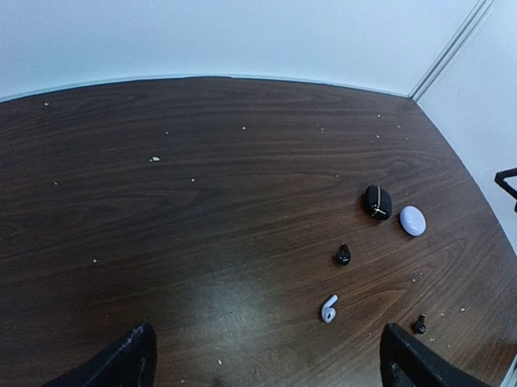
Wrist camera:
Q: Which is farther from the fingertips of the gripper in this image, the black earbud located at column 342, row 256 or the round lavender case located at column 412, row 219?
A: the round lavender case
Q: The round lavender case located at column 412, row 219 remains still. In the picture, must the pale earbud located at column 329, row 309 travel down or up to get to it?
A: up
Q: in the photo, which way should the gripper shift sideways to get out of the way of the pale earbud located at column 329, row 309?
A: left
